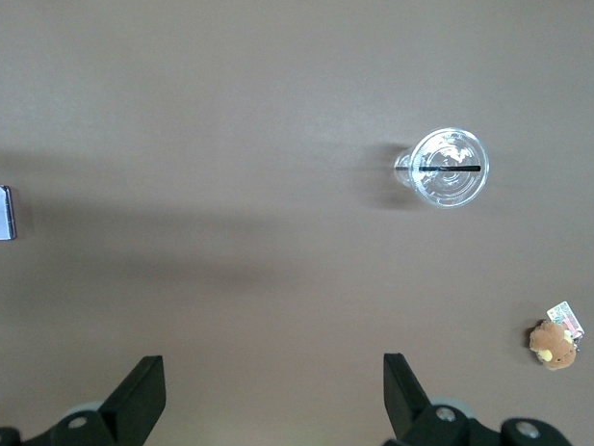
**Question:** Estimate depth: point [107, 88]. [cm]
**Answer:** ~57.1 centimeters

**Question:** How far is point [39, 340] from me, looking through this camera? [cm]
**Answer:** ~63.4 centimeters

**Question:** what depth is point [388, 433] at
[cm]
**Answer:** ~65.8 centimeters

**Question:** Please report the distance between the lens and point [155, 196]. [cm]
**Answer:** ~59.6 centimeters

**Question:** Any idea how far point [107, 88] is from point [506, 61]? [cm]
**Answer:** ~61.4 centimeters

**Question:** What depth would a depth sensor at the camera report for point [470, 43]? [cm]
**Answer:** ~55.9 centimeters

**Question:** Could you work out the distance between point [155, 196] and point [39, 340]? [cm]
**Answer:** ~32.8 centimeters

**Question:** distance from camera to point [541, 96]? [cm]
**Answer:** ~57.0 centimeters

